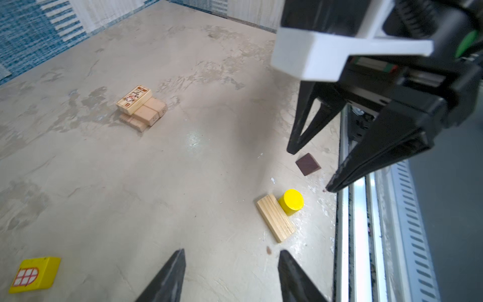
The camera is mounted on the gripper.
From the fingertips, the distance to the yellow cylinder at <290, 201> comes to 17.9 centimetres.
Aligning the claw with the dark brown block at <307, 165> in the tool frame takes 14.0 centimetres to the right and 7.9 centimetres down.
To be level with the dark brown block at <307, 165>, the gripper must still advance 19.5 centimetres.
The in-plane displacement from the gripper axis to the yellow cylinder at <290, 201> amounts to 8.9 centimetres to the right and 9.3 centimetres down.
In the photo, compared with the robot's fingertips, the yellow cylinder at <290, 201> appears higher.
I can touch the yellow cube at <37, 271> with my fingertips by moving 21.9 centimetres to the left, 11.9 centimetres down and 5.3 centimetres forward.
